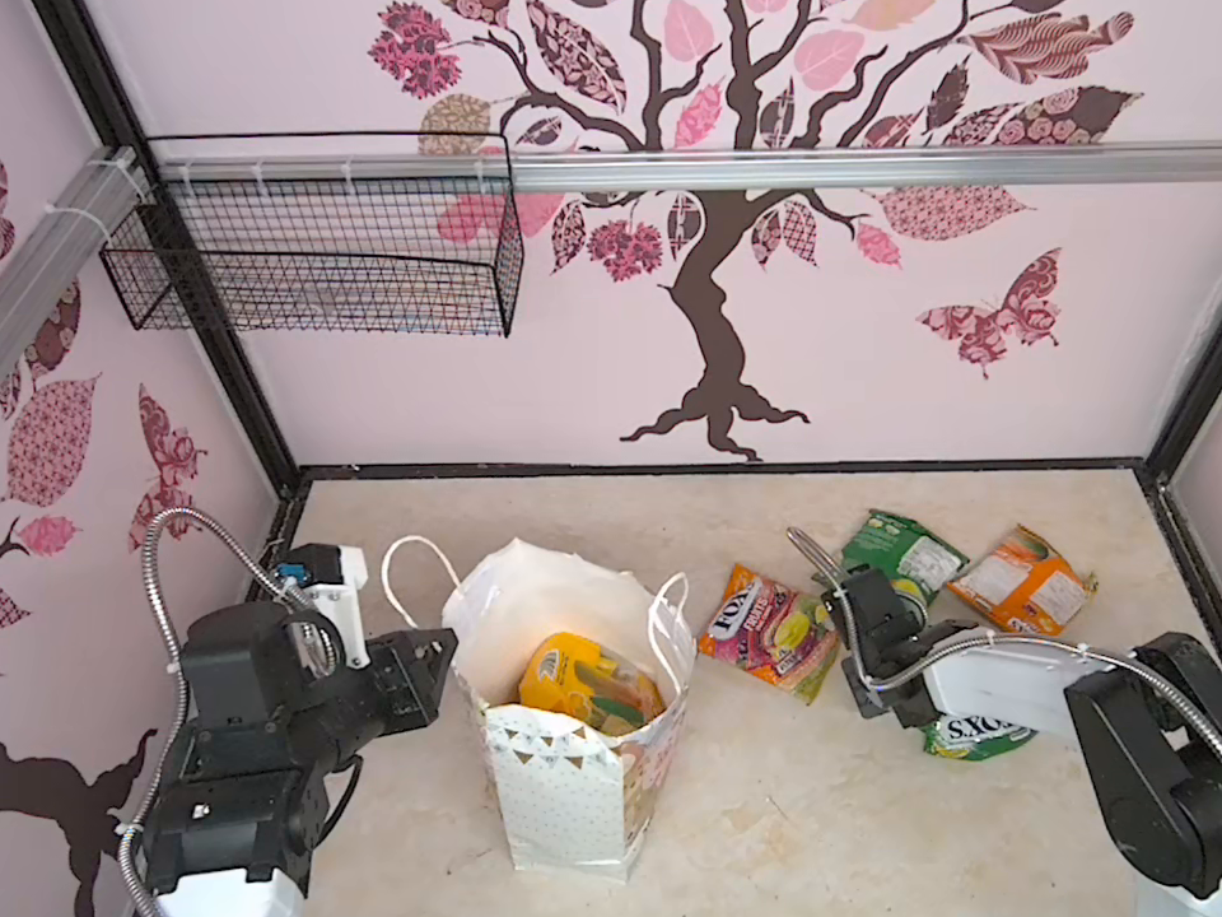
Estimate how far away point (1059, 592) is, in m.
1.067
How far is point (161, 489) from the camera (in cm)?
98.9
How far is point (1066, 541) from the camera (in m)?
1.156
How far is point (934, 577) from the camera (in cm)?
109.1
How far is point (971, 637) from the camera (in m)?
0.721
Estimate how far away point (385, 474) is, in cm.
123.1
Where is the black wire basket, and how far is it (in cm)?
(427, 224), 95.6 cm
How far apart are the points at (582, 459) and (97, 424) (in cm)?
57.8
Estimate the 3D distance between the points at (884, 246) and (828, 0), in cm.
27.8
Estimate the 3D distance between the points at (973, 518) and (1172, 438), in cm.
29.9
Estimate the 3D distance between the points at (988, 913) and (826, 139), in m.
0.781
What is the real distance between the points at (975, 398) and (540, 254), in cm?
58.4
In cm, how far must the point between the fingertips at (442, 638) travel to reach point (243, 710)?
22.3
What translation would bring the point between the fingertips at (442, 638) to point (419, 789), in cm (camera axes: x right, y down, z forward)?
-7.5, 17.1, 19.6
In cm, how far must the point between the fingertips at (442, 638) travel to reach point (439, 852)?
27.6
